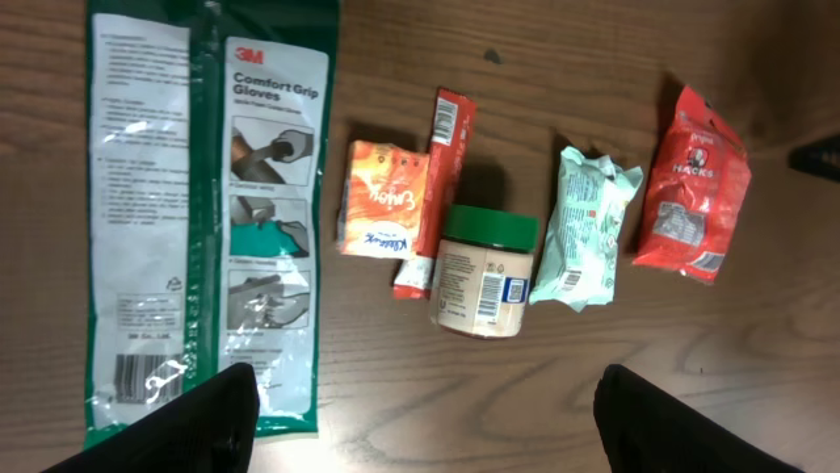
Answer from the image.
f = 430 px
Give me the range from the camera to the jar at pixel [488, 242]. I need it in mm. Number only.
273
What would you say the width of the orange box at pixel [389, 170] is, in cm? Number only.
5.2
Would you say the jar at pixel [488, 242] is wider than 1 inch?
Yes
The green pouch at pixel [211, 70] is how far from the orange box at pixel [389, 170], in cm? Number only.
12.0
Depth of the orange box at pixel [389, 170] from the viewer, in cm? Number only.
28.1
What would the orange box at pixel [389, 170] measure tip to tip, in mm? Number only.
74
